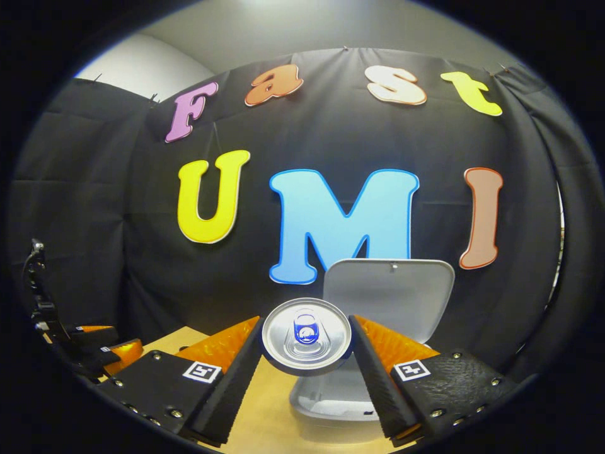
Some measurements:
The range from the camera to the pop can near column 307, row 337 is 115 millimeters.
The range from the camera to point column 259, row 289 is 493 millimeters.
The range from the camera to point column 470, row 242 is 361 millimeters.
